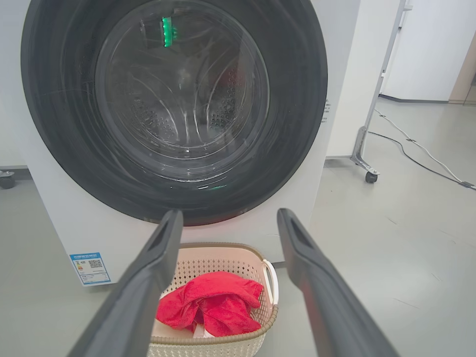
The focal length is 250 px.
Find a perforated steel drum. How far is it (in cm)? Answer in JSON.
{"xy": [185, 114], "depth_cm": 46.1}
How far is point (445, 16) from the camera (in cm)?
238.8
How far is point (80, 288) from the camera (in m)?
0.586
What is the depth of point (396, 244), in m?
0.761
